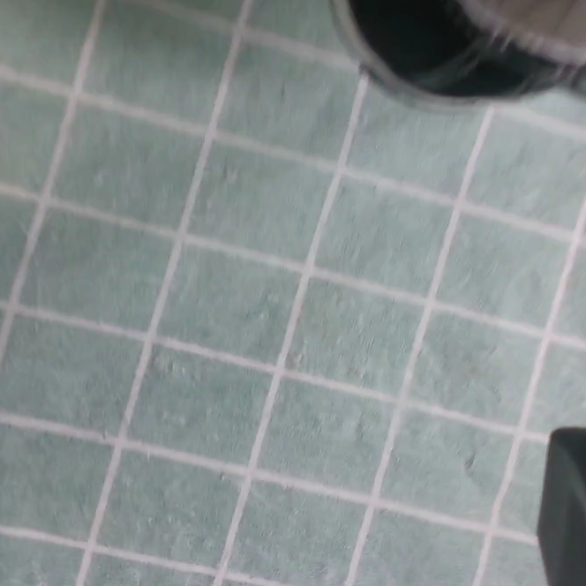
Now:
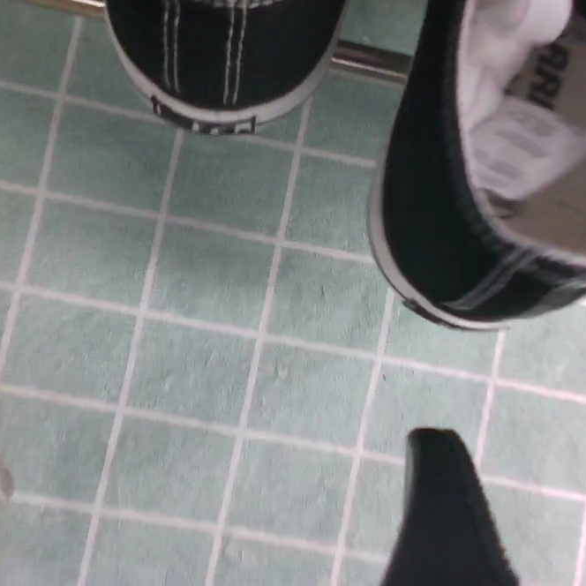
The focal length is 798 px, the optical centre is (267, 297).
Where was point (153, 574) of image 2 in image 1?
[74, 382]
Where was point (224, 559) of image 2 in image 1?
[153, 369]
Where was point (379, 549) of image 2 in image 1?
[321, 371]
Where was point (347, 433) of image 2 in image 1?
[297, 248]
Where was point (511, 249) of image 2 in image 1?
moved
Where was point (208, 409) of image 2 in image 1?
[145, 209]
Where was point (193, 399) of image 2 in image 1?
[129, 196]
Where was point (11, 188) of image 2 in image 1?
out of view
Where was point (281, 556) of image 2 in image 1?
[214, 373]
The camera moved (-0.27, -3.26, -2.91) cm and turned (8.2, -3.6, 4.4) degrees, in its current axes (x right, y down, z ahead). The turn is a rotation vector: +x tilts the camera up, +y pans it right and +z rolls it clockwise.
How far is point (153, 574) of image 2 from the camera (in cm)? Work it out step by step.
In image 1: (74, 382)
Lens distortion: small
Without the rotation = (74, 382) rotated by (-8.2, 3.6, -4.4) degrees = (133, 511)
Parallax in y = 511 - 574 = -63 px
Pixels from centre = 511 - 297 = 214 px
Depth = (focal length * move down - pixels from centre * move ahead) / parallax = (798 * (-3.26) - 214 * (-2.91)) / (-63) = (-2601.48 - (-622.74)) / (-63) = -1978.74 / (-63) = 31.4 cm
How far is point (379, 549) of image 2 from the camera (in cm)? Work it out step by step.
In image 1: (321, 371)
Lens distortion: small
Without the rotation = (321, 371) rotated by (-8.2, 3.6, -4.4) degrees = (384, 483)
Parallax in y = 483 - 549 = -66 px
Pixels from centre = 483 - 297 = 186 px
Depth = (focal length * move down - pixels from centre * move ahead) / parallax = (798 * (-3.26) - 186 * (-2.91)) / (-66) = (-2601.48 - (-541.26)) / (-66) = -2060.22 / (-66) = 31.2 cm
